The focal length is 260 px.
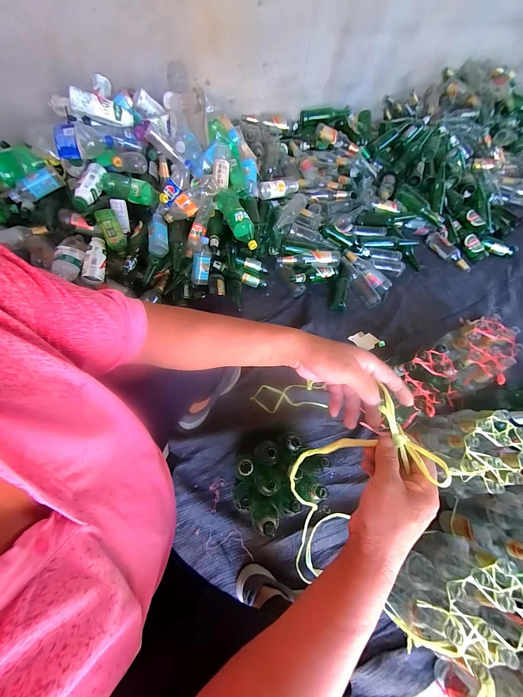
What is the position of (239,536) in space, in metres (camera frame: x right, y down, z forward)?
(-0.064, 0.540, 0.741)

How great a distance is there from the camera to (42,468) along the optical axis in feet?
0.70

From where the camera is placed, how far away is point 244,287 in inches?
44.36

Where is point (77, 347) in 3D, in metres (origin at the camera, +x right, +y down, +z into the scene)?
(-0.212, -0.001, 0.297)

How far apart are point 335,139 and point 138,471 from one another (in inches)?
65.52

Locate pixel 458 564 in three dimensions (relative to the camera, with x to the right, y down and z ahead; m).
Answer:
(0.457, 0.502, 0.598)

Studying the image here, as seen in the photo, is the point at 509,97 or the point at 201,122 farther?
the point at 509,97

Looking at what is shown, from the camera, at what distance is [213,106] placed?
1172mm

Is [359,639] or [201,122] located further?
[201,122]

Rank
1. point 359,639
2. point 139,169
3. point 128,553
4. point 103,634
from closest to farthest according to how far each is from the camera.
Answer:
1. point 103,634
2. point 359,639
3. point 128,553
4. point 139,169

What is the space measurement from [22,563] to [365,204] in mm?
1539

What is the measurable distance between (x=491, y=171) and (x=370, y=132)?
0.73 meters

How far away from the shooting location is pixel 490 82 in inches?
55.02

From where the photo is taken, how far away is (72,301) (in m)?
0.28

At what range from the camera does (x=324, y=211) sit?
1275mm

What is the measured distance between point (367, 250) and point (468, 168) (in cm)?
88.2

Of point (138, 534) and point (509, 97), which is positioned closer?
point (138, 534)

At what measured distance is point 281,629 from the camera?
0.26 metres

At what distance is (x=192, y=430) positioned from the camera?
85.5 cm

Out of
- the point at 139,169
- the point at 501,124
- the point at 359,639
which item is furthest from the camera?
the point at 501,124

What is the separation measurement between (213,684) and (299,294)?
1.05 metres

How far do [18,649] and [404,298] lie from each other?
4.439 ft

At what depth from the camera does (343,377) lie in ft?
1.07
